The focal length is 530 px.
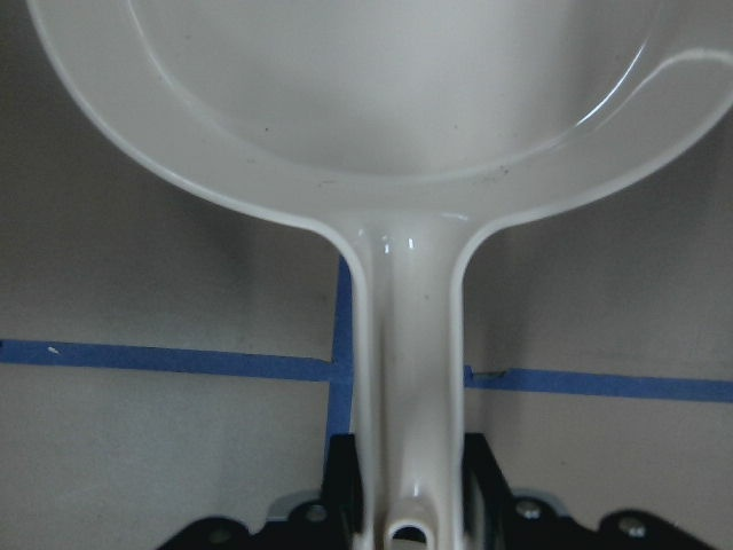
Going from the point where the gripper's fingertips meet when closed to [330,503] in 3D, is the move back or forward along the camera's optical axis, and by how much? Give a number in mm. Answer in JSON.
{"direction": "back", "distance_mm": 43}

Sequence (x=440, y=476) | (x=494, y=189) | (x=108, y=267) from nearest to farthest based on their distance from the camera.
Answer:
(x=440, y=476)
(x=494, y=189)
(x=108, y=267)

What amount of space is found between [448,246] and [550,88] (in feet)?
0.298

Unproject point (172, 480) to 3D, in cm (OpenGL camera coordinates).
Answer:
(-8.3, -8.7, -22.6)

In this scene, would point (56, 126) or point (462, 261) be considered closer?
point (462, 261)

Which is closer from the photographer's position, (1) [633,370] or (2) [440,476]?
(2) [440,476]

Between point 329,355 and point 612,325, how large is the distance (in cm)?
11.9

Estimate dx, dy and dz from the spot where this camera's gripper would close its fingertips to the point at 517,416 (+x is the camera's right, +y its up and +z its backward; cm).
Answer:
(5.2, -0.2, -6.8)

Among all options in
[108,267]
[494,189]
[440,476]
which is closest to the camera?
[440,476]

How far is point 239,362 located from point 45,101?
0.123 meters

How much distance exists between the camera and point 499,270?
0.217 m

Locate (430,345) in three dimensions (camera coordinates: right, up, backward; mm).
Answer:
(18, -20, -152)

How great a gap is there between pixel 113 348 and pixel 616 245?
8.22 inches

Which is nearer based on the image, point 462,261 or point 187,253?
point 462,261

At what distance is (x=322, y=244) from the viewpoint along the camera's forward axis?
212mm

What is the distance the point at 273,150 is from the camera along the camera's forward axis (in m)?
0.201

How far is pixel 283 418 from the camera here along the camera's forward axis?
22.3cm

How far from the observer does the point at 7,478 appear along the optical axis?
222mm

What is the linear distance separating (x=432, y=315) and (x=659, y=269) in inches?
4.85

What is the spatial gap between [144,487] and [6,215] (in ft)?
0.405

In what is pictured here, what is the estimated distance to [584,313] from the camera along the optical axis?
8.73 inches

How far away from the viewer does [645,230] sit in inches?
8.55

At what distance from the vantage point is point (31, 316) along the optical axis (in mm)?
211

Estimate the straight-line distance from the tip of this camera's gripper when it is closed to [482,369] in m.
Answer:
0.075

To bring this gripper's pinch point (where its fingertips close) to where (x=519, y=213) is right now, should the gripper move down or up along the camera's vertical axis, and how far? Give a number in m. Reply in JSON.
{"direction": "up", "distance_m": 0.076}

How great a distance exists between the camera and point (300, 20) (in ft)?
0.639

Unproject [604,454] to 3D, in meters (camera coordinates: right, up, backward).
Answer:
(0.104, -0.078, -0.233)
